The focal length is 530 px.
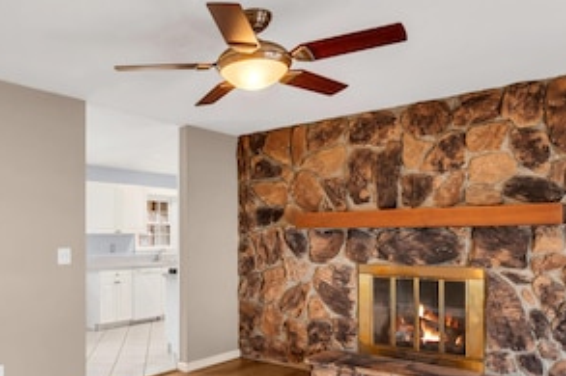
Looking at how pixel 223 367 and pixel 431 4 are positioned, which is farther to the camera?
pixel 223 367

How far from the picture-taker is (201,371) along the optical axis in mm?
4953

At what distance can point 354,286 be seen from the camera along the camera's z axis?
5.03 metres

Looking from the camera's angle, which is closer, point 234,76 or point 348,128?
point 234,76

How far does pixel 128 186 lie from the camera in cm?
798

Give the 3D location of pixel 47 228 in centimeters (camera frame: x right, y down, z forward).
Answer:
(-178, 30, 373)

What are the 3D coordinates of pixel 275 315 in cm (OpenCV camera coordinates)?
(-10, 132, 544)

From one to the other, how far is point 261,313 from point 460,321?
189cm

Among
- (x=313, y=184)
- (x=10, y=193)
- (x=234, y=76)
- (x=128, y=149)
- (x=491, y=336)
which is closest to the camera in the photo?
(x=234, y=76)

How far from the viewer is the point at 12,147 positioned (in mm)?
3538

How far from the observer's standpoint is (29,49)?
3.01 meters

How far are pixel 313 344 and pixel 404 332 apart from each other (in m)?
0.86

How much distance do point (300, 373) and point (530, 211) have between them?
2350mm

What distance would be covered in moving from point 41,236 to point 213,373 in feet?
7.21

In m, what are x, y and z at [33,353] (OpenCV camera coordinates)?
(-1.83, 1.22, 3.51)

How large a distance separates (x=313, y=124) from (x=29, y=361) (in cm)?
337

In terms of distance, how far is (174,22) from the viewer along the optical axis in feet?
9.21

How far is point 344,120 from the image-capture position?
5.18m

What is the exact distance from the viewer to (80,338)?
3.89 metres

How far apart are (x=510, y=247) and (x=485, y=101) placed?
1.12 m

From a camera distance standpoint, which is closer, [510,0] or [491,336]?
[510,0]

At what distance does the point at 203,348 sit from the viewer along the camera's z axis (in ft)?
16.9

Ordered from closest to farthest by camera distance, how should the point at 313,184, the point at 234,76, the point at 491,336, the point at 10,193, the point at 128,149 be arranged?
the point at 234,76
the point at 10,193
the point at 491,336
the point at 313,184
the point at 128,149
